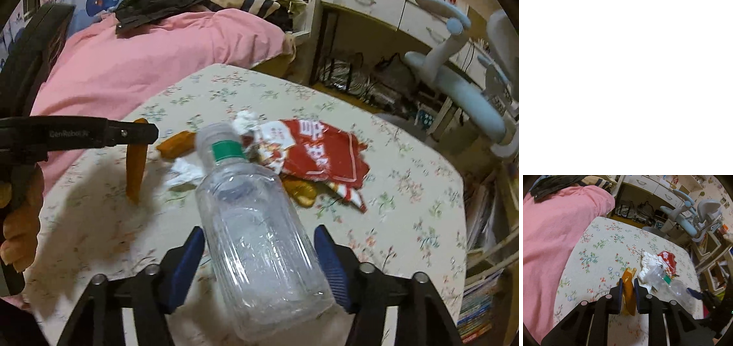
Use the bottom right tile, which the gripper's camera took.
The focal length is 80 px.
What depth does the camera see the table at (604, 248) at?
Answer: Its depth is about 18.8 cm.
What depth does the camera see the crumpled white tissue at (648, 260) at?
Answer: Its depth is about 18.2 cm.
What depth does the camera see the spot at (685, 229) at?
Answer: Its depth is about 47.9 cm.
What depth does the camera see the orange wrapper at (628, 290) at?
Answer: Its depth is about 11.6 cm.
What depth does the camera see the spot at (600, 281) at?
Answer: Its depth is about 14.3 cm.
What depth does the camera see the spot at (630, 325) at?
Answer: Its depth is about 11.4 cm.
